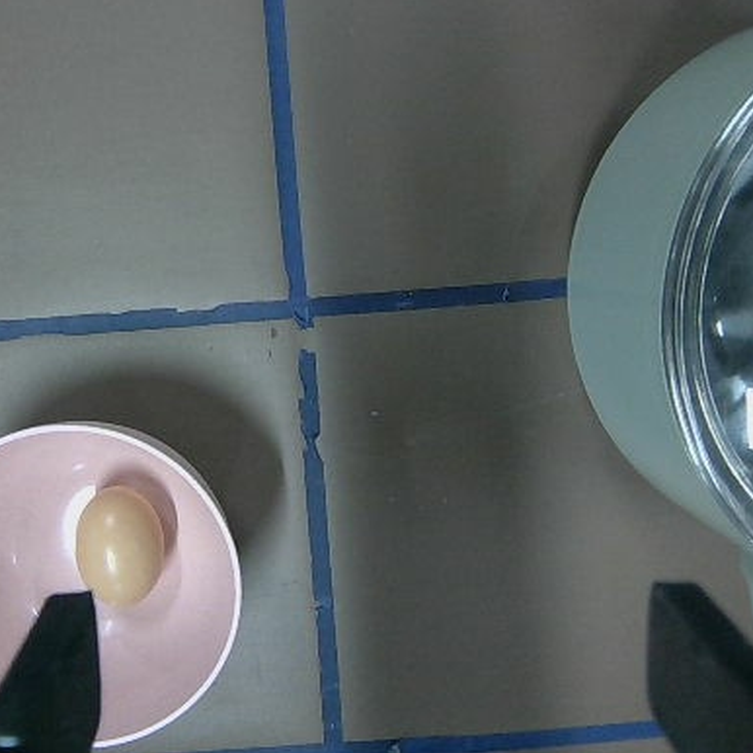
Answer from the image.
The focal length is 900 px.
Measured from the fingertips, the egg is two hundred ninety-six millimetres away.
